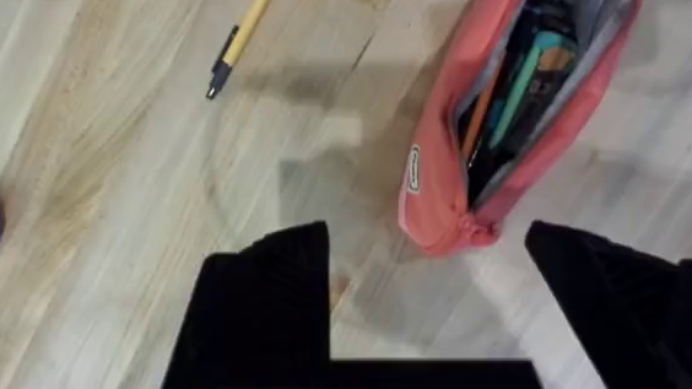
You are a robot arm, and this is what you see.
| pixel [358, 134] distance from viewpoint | 0.382 m |
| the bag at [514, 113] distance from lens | 0.350 m |
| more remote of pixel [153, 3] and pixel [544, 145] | Pixel [153, 3] |
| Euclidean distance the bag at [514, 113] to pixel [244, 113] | 0.218 m |
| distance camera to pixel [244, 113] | 0.381 m |
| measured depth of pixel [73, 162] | 0.386 m |
